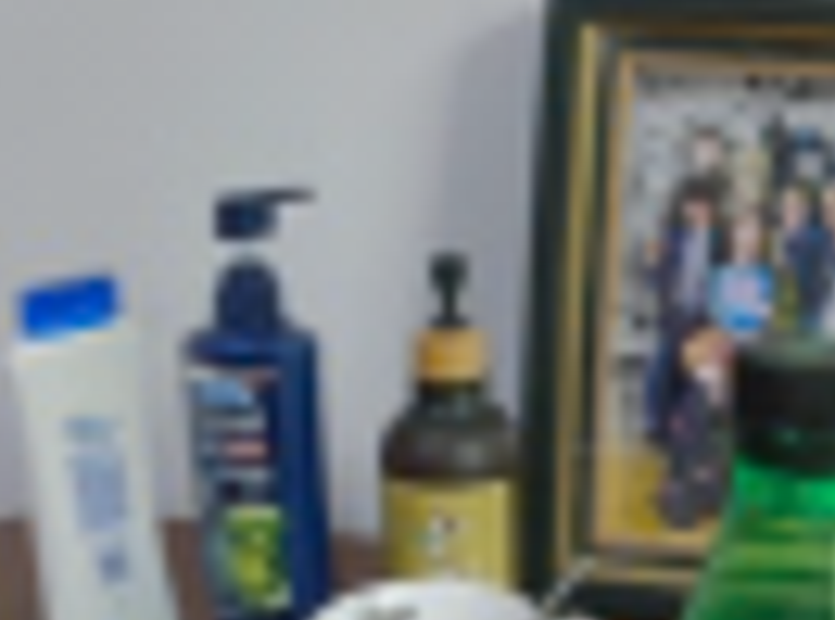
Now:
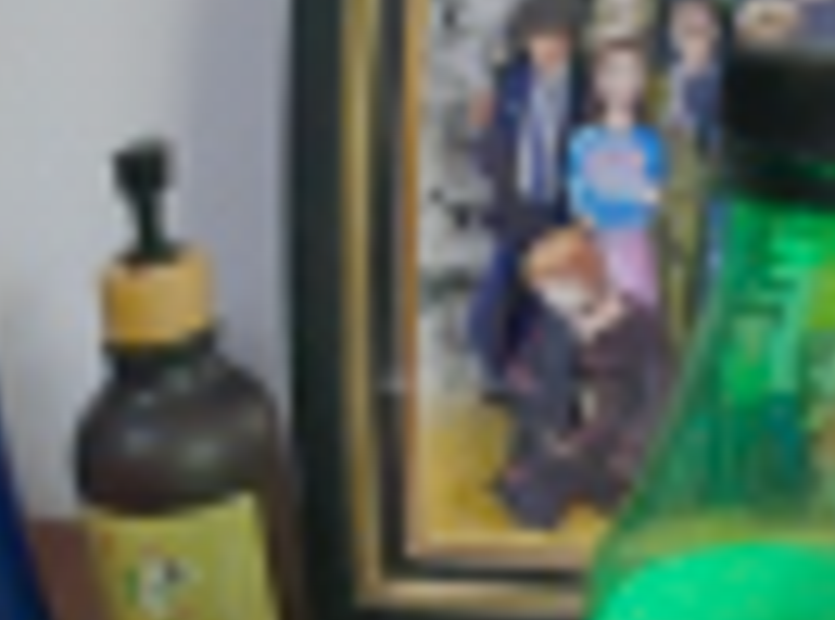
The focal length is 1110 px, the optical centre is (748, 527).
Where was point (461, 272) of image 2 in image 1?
[637, 356]
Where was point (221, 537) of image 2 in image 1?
[484, 507]
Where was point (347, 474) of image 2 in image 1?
[555, 486]
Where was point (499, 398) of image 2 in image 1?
[661, 440]
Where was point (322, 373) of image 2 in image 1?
[544, 417]
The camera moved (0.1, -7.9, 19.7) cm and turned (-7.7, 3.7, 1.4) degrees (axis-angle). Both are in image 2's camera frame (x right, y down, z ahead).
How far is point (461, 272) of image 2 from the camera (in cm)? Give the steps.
In image 1: (637, 356)
Lens distortion: too large to triangulate
Estimated depth: about 37.8 cm
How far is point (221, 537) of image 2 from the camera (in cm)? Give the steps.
In image 1: (484, 507)
Lens distortion: too large to triangulate
Estimated depth: about 31.6 cm
